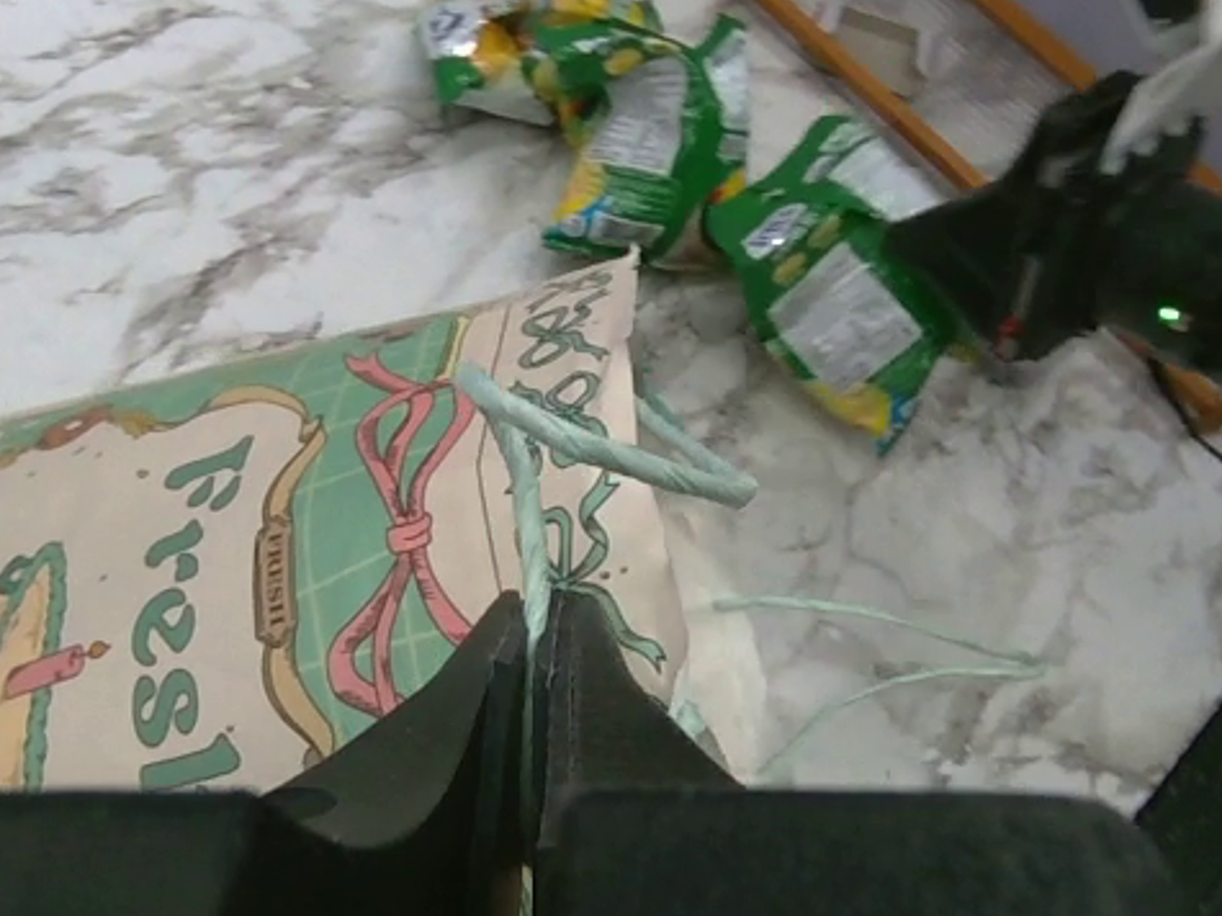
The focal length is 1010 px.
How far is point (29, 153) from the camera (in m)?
0.485
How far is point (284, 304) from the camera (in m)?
0.479
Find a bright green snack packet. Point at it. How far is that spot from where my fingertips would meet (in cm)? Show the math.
Where the fingertips would meet: pixel (541, 615), depth ≈ 14.9 cm
Bright green snack packet: pixel (857, 328), depth ≈ 47.2 cm
Ahead = object depth − fingertip depth = 47.2 − 14.9 = 32.3 cm
Right of the fingertips ≈ 13.2 cm
Down from the fingertips ≈ -9.4 cm
Distance = √(ahead² + right² + down²) = √(32.3² + 13.2² + (-9.4)²) = 36.1 cm
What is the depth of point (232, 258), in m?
0.484
